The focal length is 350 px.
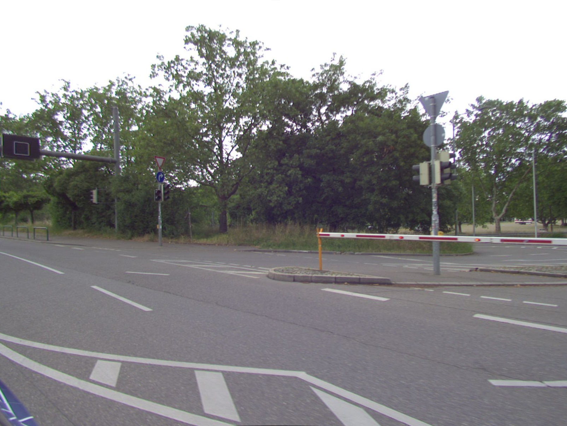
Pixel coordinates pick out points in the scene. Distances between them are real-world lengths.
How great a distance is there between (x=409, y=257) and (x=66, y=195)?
1065 inches

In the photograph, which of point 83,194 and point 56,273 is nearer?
point 56,273

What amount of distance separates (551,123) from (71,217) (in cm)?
4571

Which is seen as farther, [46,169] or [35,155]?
[46,169]

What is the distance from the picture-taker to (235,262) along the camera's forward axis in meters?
12.7

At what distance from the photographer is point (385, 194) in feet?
59.8

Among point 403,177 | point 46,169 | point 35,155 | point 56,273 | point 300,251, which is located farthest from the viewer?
point 46,169

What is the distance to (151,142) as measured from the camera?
749 inches

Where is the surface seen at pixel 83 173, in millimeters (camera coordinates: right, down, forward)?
(-15064, -2854, 26340)

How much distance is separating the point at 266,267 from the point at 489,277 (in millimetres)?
6147

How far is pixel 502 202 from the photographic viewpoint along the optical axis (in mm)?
40532

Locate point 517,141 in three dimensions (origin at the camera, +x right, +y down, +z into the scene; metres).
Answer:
(22.28, -6.66, 34.09)

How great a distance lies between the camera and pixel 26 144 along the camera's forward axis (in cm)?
2056

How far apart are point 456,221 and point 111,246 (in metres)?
19.5

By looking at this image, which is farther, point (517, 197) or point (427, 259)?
point (517, 197)

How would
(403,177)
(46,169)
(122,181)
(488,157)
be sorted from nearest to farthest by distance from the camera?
(403,177) → (122,181) → (46,169) → (488,157)

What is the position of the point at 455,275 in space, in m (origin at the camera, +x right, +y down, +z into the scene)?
(4.47, 1.57, 9.30)

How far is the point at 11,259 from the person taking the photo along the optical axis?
13.9 m

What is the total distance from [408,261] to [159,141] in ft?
48.2

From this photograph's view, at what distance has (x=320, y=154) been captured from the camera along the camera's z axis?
63.1ft

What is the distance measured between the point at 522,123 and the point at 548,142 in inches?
144

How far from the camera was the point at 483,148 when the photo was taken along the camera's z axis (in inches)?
1637

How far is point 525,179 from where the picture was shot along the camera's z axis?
119 ft
